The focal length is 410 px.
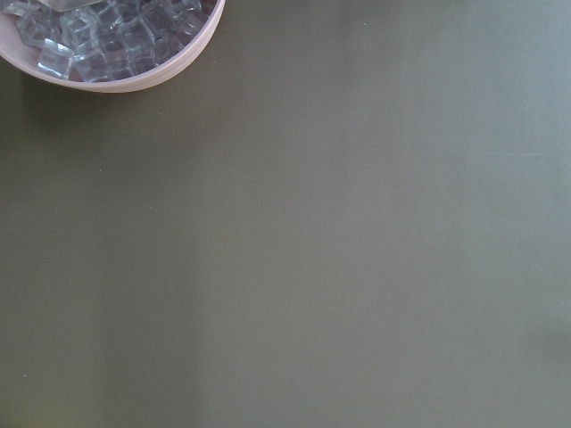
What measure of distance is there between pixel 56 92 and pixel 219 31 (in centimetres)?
16.4

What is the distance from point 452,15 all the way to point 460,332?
1.016 ft

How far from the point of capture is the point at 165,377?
386 mm

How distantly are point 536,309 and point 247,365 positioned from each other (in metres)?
0.286

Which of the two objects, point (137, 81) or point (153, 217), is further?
point (153, 217)

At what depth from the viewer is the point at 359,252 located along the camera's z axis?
0.396 m

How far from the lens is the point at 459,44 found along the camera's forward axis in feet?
1.326

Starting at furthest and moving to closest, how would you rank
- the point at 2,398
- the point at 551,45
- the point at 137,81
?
the point at 551,45
the point at 2,398
the point at 137,81

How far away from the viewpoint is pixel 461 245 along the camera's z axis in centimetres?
40.1

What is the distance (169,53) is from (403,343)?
13.17 inches

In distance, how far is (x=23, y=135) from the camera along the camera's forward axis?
384mm

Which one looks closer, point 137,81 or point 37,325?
point 137,81

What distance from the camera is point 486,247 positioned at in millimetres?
402

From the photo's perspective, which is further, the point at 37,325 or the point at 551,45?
the point at 551,45

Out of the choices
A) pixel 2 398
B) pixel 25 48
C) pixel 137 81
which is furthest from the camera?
pixel 2 398

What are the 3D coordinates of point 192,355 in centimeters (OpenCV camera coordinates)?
(-8.9, 13.4, 38.8)

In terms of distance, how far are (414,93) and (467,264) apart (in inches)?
6.86

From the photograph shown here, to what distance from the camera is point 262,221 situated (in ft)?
1.288

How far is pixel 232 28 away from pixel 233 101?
0.231 feet

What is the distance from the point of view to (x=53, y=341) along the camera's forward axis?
382 mm

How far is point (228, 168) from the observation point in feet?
1.286

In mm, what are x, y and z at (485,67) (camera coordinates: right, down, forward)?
(196, -143, 405)

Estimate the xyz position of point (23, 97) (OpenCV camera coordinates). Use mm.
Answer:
(-246, -108, 385)
